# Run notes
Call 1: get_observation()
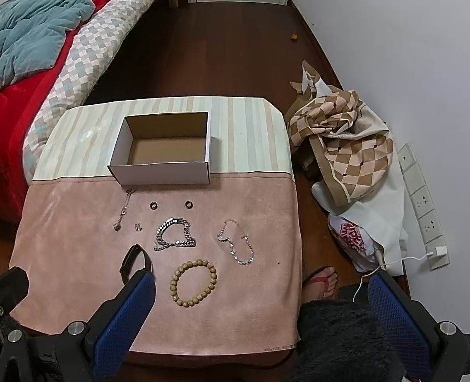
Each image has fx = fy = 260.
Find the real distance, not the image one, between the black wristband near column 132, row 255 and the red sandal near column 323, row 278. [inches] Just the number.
23.7
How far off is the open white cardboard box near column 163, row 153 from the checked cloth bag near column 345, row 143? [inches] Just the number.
25.2
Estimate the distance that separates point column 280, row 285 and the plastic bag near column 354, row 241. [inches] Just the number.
16.7
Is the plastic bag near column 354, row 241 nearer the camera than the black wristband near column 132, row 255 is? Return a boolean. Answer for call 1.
false
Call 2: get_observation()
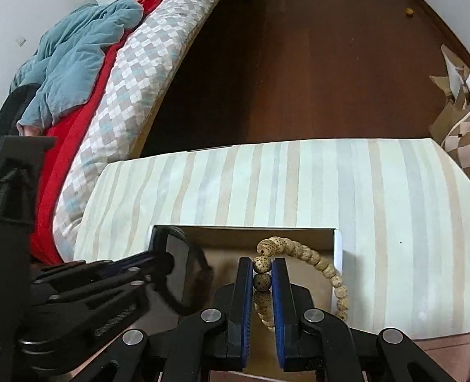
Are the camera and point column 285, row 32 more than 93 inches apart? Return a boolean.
false
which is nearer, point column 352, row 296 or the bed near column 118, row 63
point column 352, row 296
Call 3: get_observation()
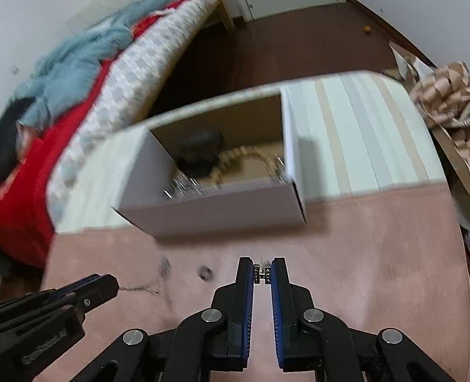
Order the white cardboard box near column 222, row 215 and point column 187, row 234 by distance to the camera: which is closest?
white cardboard box near column 222, row 215
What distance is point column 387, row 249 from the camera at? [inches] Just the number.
7.2
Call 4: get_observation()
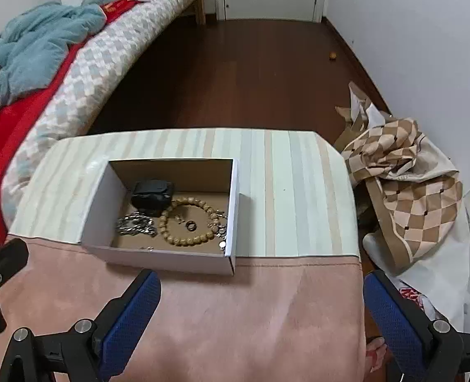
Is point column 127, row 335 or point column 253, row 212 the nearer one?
point column 127, row 335
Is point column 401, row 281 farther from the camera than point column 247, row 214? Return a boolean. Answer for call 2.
false
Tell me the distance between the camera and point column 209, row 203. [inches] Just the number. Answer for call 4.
13.3
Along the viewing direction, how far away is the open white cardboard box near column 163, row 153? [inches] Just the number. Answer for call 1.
19.4
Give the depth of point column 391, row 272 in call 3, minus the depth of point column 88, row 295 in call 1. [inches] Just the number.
-7.3
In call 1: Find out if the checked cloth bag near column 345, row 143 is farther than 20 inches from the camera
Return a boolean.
true
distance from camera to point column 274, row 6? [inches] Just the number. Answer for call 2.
52.8
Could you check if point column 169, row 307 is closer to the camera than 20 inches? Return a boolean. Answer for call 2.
true
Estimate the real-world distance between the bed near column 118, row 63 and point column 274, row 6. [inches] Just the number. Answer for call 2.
50.2
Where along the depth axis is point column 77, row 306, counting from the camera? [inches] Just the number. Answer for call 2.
4.0
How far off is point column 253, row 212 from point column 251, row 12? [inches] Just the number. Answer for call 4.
85.3
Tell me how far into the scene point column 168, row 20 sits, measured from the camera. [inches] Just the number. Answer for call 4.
39.2
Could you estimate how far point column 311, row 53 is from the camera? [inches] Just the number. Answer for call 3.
47.6
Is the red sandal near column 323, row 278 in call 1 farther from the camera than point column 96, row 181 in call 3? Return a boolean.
true
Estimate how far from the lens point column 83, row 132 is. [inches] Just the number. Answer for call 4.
22.4
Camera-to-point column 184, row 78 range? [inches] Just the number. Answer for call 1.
50.1
